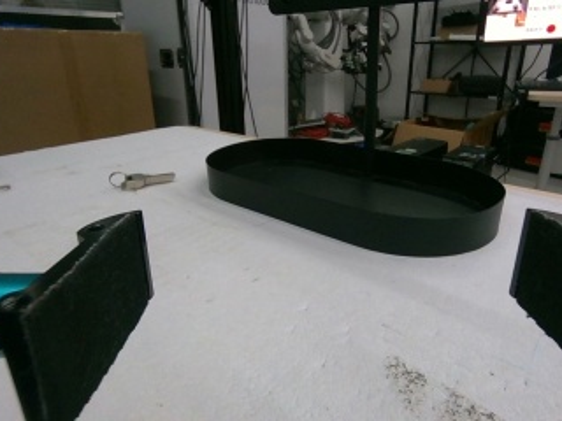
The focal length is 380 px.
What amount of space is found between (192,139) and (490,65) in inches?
117.22

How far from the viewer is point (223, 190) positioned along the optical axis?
1.196 feet

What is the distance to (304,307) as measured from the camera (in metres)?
0.215

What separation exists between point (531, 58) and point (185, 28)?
2400mm

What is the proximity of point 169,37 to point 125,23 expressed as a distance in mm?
455

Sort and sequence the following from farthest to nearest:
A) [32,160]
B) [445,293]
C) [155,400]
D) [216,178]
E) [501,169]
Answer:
[501,169] > [32,160] > [216,178] > [445,293] > [155,400]

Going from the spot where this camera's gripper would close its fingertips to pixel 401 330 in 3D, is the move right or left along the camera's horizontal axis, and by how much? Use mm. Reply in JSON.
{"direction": "right", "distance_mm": 51}

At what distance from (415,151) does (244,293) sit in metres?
1.604

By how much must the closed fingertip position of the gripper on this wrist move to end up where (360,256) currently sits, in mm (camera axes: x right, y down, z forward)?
(44, 26, 152)

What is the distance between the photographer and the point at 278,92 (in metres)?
2.493

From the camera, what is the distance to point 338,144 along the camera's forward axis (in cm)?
44.5

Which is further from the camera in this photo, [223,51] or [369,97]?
[223,51]

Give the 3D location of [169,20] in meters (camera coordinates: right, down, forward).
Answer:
(-0.610, -1.045, 2.094)

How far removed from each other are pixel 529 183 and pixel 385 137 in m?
1.153

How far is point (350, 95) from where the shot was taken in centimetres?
334.9

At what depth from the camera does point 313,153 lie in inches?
18.41

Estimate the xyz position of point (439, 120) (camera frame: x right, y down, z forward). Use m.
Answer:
(1.135, -0.645, 2.690)

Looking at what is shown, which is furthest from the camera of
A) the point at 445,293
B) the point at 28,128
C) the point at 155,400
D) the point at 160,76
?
the point at 160,76

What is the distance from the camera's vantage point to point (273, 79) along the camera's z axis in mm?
2440

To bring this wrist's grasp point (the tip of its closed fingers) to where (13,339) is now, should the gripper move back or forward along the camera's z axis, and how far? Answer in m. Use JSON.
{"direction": "back", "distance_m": 0.059}

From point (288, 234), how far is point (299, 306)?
0.091 meters

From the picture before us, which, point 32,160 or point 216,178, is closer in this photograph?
point 216,178

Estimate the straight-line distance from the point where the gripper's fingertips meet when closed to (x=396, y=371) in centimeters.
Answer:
9.8

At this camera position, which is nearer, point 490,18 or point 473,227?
point 473,227

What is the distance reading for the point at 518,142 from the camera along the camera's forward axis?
8.146ft

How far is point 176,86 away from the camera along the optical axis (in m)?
2.228

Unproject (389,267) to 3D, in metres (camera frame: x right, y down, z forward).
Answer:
(0.071, 0.038, 0.250)
